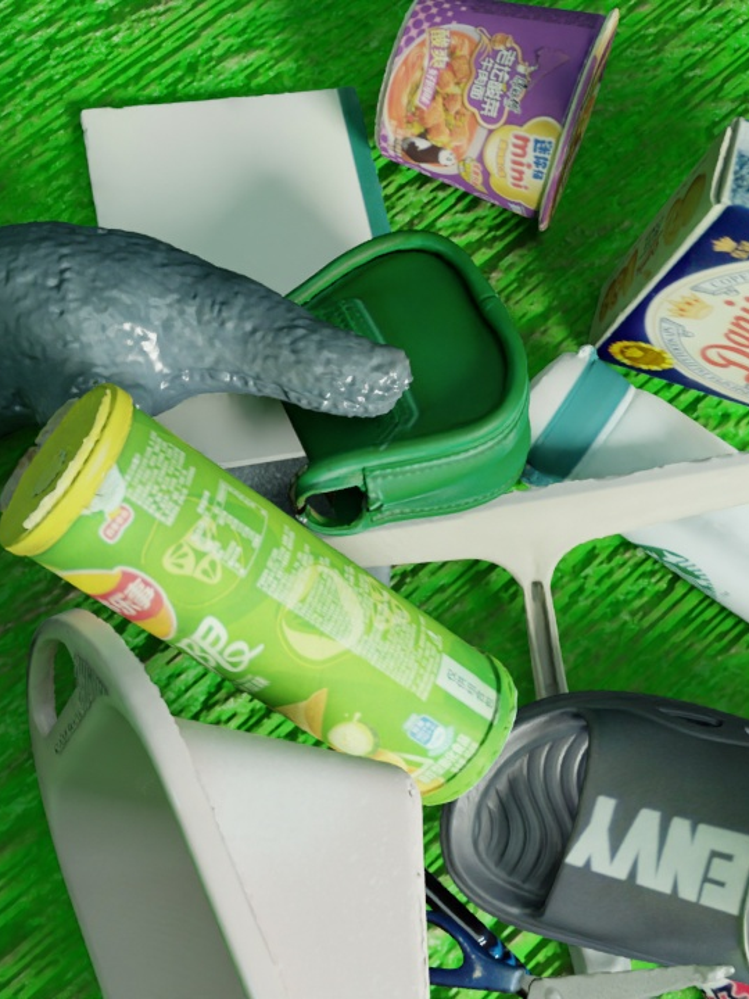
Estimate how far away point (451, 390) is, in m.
0.54
